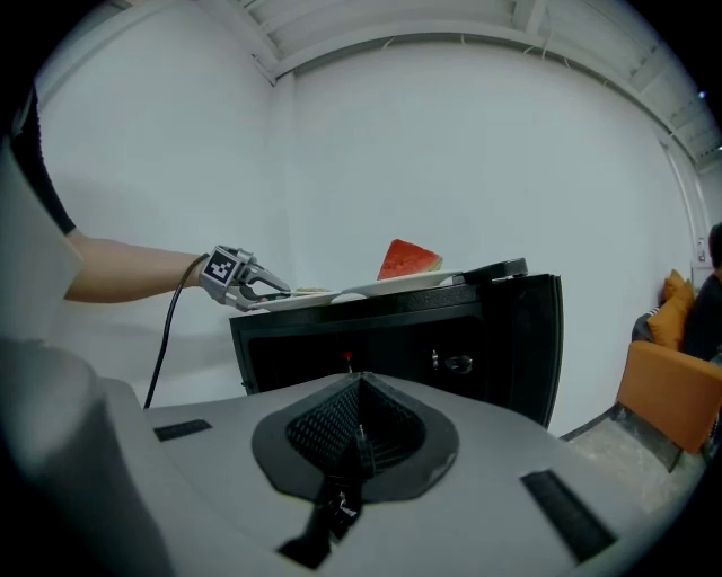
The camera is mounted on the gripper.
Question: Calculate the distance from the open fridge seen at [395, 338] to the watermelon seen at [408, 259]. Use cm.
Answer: 31.5 cm

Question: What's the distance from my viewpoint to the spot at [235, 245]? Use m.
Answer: 0.529 m

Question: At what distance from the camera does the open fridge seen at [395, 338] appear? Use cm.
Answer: 46.5 cm

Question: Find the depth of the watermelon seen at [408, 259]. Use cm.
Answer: 20.4 cm

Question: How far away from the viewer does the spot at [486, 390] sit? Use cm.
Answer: 15.0 cm

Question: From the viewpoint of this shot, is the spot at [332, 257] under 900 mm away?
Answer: yes

